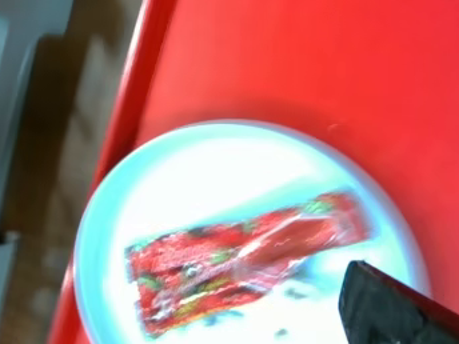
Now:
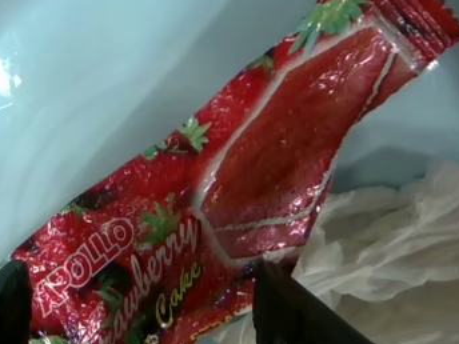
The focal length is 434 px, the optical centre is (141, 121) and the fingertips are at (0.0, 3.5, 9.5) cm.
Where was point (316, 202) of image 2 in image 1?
[284, 275]
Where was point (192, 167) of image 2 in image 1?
[242, 239]
